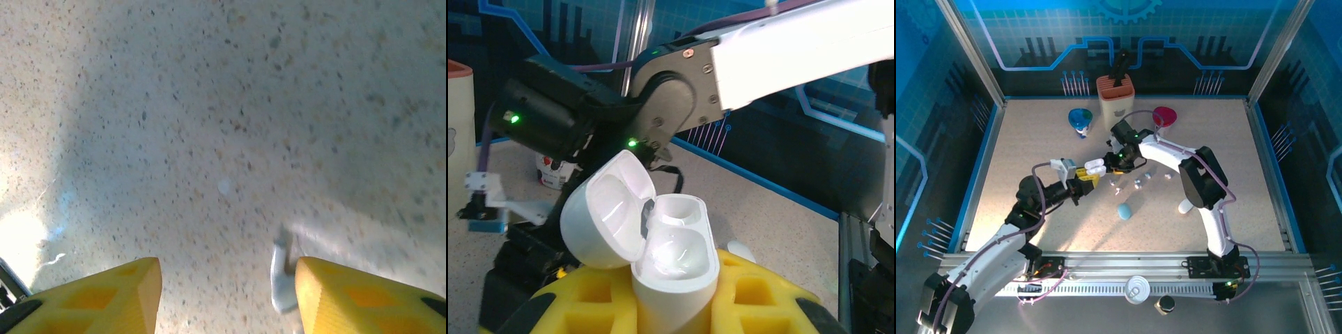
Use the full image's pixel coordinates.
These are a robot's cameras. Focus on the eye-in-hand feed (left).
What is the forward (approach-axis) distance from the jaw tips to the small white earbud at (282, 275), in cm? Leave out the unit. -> 3.0
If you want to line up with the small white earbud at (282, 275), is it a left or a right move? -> right
